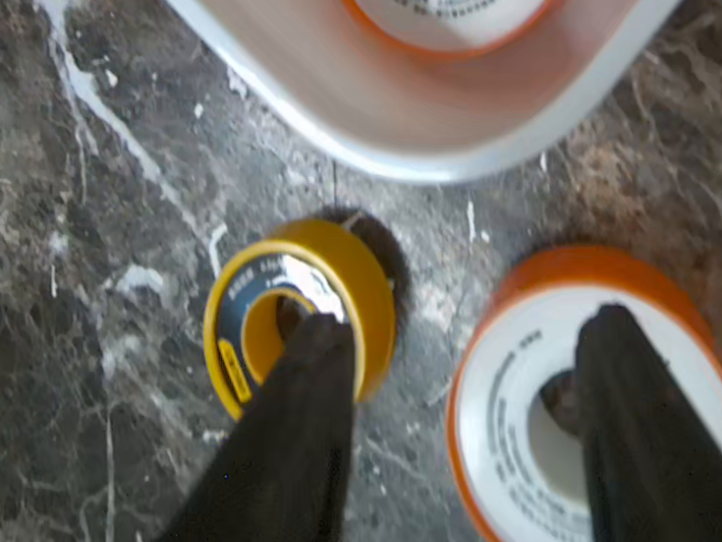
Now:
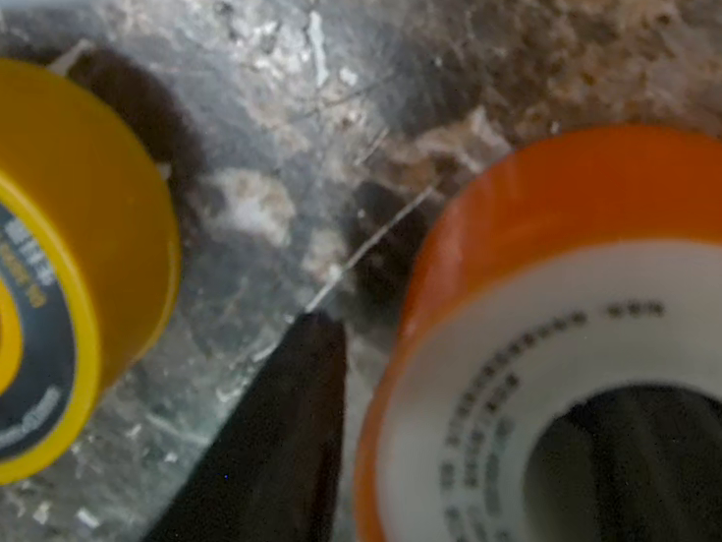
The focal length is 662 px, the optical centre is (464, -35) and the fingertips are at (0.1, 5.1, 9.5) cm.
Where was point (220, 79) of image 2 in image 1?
[425, 235]
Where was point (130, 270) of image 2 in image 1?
[376, 329]
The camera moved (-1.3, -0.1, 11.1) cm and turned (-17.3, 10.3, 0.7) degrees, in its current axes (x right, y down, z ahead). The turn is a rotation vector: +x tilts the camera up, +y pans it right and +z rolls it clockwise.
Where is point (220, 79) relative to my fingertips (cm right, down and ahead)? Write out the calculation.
Match in image 1: (425, 235)
Lens distortion: small
Without the rotation = (425, 235) rotated by (17.3, -10.3, -0.7) degrees = (311, 26)
Parallax in x = 311 - 220 = 91 px
Pixels from centre = 311 - 464 = -153 px
Depth = (focal length × move right - pixels from centre × move ahead) / parallax = (662 × (-1.3) - (-153) × 11.1) / 91 = (-860.6 - (-1698.3)) / 91 = 837.7 / 91 = 9.2 cm
Right of the camera = (x - centre x) × depth / focal length = (220 - 464) × 9.2 / 662 = -3.4 cm
Down from the camera = (y - centre y) × depth / focal length = (79 - (-35)) × 9.2 / 662 = 1.6 cm
Offset = (right, down, depth) - fingertips = (-3.4, 1.6, 9.2) - (0.1, 5.1, 9.5) = (-3.5, -3.5, -0.3) cm
Would the fingertips close on that exact spot? no
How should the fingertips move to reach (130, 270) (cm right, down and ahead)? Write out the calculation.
Match in image 1: (376, 329)
Lens distortion: small, but non-square pixels can throw off triangulation
Depth ≈ 9.4 cm
Right of the camera ≈ -4.7 cm
Down from the camera ≈ 4.0 cm
Offset = (right, down, depth) - fingertips = (-4.7, 4.0, 9.4) - (0.1, 5.1, 9.5) = (-4.8, -1.1, -0.1) cm
Would the fingertips close on that exact spot? maybe
